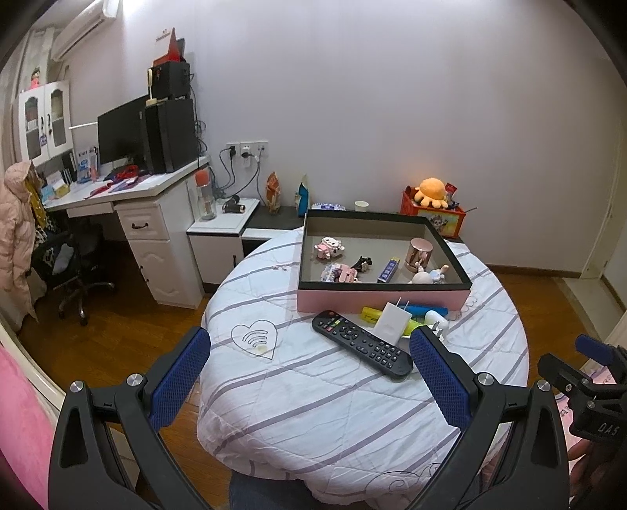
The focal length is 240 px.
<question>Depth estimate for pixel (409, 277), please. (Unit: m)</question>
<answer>0.42 m</answer>
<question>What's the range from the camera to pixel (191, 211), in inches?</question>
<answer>46 in</answer>
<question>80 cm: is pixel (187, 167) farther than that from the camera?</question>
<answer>Yes</answer>
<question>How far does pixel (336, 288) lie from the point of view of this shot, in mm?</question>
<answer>335 mm</answer>
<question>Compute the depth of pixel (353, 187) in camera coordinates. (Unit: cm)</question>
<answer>133 cm</answer>
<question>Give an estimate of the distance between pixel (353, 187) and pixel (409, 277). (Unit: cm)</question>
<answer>101 cm</answer>
